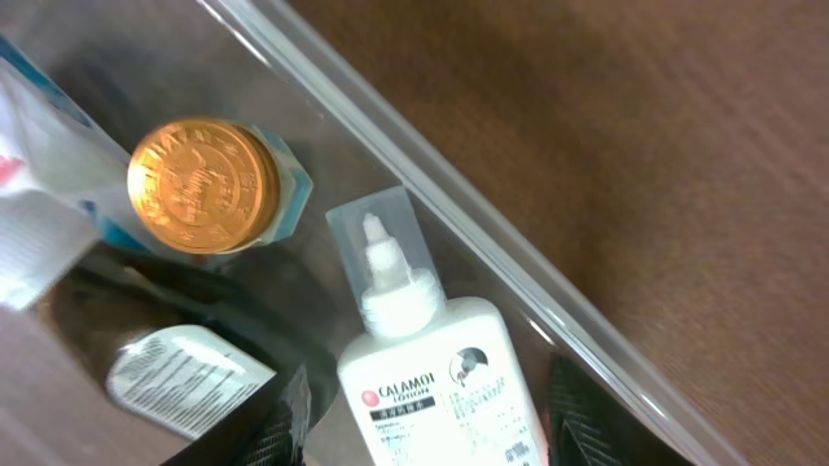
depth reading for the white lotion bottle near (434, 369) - 138 mm
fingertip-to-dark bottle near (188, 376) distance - 73 mm
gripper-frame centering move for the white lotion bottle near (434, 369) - right: 8 mm, then down: 27 mm
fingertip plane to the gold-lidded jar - 40 mm
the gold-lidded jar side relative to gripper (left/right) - left
